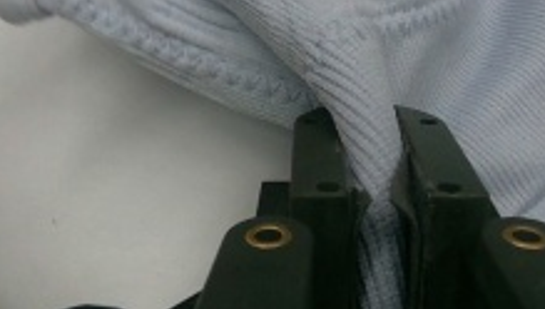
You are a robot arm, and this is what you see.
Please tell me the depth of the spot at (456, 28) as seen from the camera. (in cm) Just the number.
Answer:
13.4
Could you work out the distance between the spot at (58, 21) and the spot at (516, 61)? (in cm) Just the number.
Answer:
13.8
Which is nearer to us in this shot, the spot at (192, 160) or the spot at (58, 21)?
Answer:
spot at (192, 160)
